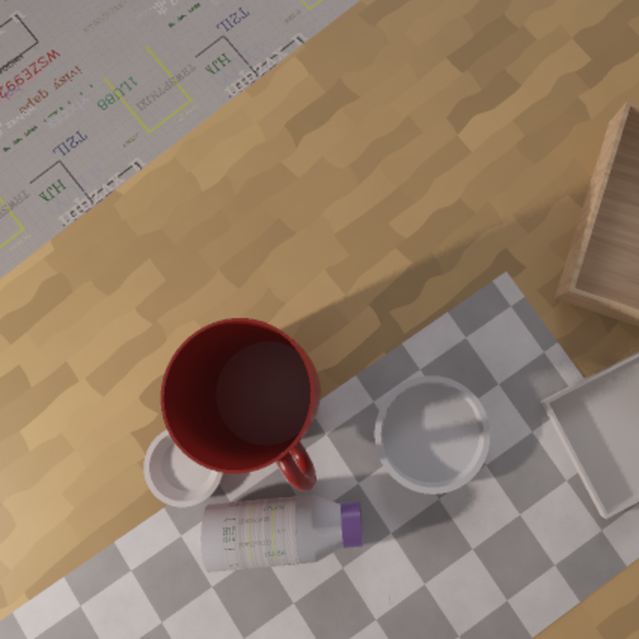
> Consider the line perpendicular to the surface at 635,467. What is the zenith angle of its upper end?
Approx. 0°
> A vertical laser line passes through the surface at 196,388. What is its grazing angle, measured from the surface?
Approx. 4°
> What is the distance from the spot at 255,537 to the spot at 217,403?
Approx. 4 in
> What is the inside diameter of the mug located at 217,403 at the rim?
Approx. 3 in
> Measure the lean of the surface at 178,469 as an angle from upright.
Approx. 90°
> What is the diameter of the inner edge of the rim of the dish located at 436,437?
Approx. 3 in
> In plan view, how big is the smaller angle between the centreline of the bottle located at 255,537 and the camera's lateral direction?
Approx. 5°
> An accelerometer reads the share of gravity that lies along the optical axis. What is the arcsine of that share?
Approx. 82°
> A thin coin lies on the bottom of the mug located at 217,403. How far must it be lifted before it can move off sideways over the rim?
Approx. 4 in
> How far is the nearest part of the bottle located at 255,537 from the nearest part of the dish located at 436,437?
Approx. 1 in
